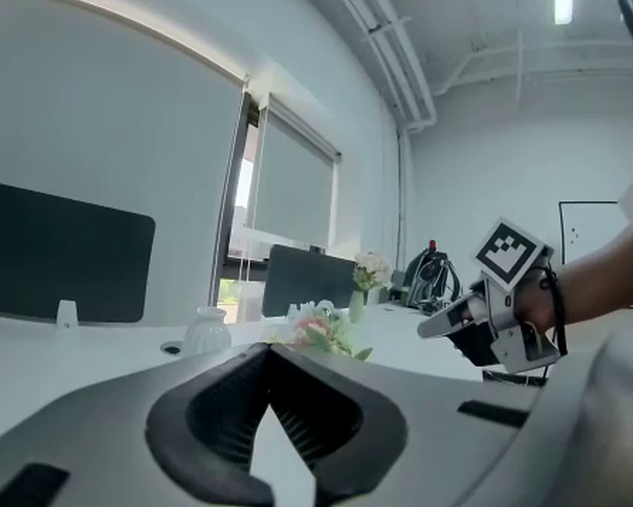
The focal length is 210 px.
Depth check: which is nearer the camera, point <457, 277> or point <215, 259>?
Answer: point <215, 259>
Depth check: which is nearer the camera, point <102, 236> or point <230, 199>?
Answer: point <102, 236>
Depth check: which is nearer the camera, point <325, 63> or point <415, 286>?
Answer: point <325, 63>
For the log: distance between point <215, 259> and point <81, 325>?
Answer: about 0.462 m
